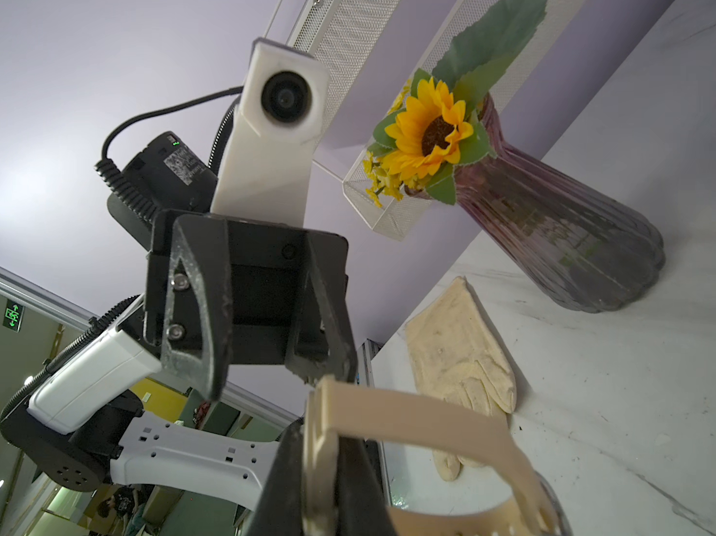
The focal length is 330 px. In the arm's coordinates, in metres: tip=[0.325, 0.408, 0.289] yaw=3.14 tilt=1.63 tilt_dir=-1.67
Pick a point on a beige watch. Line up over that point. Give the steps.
Beige watch: at (346, 410)
Where the gripper would land: (431, 505)
Offset right in the picture: about 0.023 m (measured parallel to the ground, though from here the point appears left of the landing spot)
Offset up in the picture: about -0.013 m (measured parallel to the ground, though from here the point appears above the landing spot)
Picture right, in the arm's axes = (cos(yaw), sin(yaw)) = (cos(3.14), sin(3.14)) = (-1.000, 0.002)
Picture up, in the arm's axes = (-sin(yaw), cos(yaw)) = (-0.002, -1.000)
Move = offset right * picture right + offset up * picture up = 0.023 * (-1.000, 0.002) + (-0.013) * (-0.002, -1.000) = (-0.023, 0.013) m
Target = tip + move = (0.325, 0.408) + (-0.023, 0.013) = (0.302, 0.421) m
Length of the move = sqrt((-0.023)^2 + 0.013^2) = 0.026 m
Lined up already (within 0.02 m)? 0.026 >= 0.02, so no
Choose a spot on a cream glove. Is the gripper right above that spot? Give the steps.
Cream glove: at (460, 365)
Where the gripper would land: (431, 505)
Offset right in the picture: about -0.052 m (measured parallel to the ground, though from here the point appears right of the landing spot)
Offset up in the picture: about 0.281 m
Picture right, in the arm's axes = (cos(yaw), sin(yaw)) = (cos(3.14), sin(3.14)) = (-1.000, 0.002)
Picture up, in the arm's axes = (-sin(yaw), cos(yaw)) = (-0.002, -1.000)
Move = offset right * picture right + offset up * picture up = -0.052 * (-1.000, 0.002) + 0.281 * (-0.002, -1.000) = (0.051, -0.281) m
Target = tip + move = (0.325, 0.408) + (0.051, -0.281) = (0.376, 0.127) m
Length of the move = sqrt(0.051^2 + (-0.281)^2) = 0.286 m
Lined up (within 0.02 m)? 0.286 >= 0.02, so no
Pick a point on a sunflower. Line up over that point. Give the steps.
Sunflower: at (427, 128)
Where the gripper would land: (431, 505)
Offset right in the picture: about 0.116 m
Offset up in the picture: about 0.207 m
Picture right, in the arm's axes = (cos(yaw), sin(yaw)) = (cos(3.14), sin(3.14)) = (-1.000, 0.002)
Picture up, in the arm's axes = (-sin(yaw), cos(yaw)) = (-0.002, -1.000)
Move = offset right * picture right + offset up * picture up = 0.116 * (-1.000, 0.002) + 0.207 * (-0.002, -1.000) = (-0.116, -0.207) m
Target = tip + move = (0.325, 0.408) + (-0.116, -0.207) = (0.209, 0.201) m
Length of the move = sqrt((-0.116)^2 + (-0.207)^2) = 0.237 m
Lined up already (within 0.02 m)? 0.237 >= 0.02, so no
